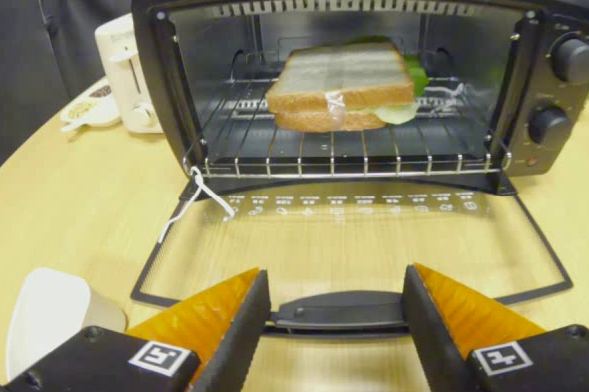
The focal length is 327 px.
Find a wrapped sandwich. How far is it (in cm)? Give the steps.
Location: (339, 86)
Opposite edges: (264, 97), (412, 81)
Apparent size = √((412 − 264)² + (97 − 81)²) = 149 px
Real size ≈ 10.1 cm
Depth = focal length × real size ÷ apparent size = 327 × 10.1 ÷ 149 = 22.2 cm
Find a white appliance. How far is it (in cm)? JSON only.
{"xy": [123, 74], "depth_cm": 28.1}
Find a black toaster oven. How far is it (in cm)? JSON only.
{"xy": [542, 33], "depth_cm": 17.2}
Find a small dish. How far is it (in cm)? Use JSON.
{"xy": [88, 109], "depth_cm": 39.3}
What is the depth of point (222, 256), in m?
0.211
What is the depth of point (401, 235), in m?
0.228
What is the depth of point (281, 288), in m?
0.189
